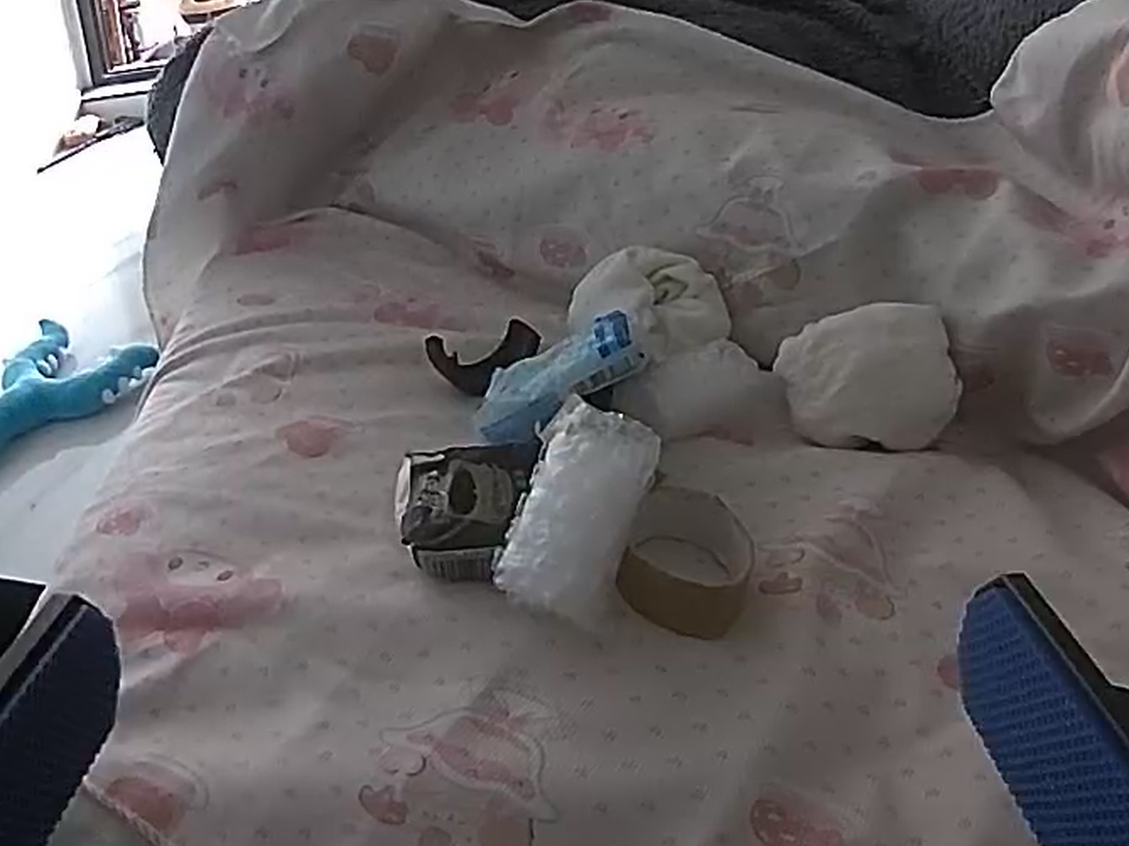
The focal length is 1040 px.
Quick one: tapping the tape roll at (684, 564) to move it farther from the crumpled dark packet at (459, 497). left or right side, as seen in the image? Left.
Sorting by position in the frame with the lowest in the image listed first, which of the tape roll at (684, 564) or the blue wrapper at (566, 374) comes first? The tape roll.
